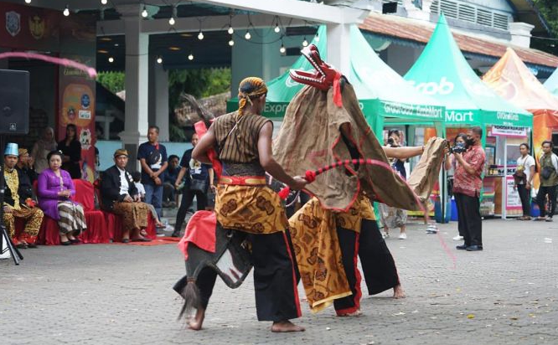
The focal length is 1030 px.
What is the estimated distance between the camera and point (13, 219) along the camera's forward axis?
45.7ft

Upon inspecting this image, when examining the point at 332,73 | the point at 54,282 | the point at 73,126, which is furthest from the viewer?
the point at 73,126

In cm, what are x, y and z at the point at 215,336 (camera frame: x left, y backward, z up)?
(45, -735, -117)

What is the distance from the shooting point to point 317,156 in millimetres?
8430

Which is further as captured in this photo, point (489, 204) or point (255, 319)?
point (489, 204)

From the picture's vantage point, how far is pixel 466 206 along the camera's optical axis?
47.9 ft

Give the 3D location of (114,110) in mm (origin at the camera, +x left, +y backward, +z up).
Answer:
(4819, -30175, 1827)

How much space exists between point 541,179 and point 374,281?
1402cm

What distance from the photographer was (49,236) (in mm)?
14849

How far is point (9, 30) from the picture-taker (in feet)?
59.0

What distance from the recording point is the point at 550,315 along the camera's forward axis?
8.37 metres

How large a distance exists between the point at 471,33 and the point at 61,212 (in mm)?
20183

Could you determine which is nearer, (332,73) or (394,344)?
(394,344)

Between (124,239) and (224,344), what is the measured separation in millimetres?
8853

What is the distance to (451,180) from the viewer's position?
68.2ft

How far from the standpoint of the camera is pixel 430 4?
3052 cm

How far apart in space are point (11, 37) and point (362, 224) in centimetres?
1100

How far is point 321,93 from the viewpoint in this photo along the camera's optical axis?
851cm

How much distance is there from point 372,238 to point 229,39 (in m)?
16.9

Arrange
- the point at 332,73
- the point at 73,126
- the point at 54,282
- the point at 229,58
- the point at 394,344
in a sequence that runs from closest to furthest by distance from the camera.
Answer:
the point at 394,344 → the point at 332,73 → the point at 54,282 → the point at 73,126 → the point at 229,58

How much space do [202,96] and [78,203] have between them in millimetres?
26722

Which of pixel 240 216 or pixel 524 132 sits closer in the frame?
pixel 240 216

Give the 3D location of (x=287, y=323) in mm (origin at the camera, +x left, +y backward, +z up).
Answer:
(-64, -7460, -1093)
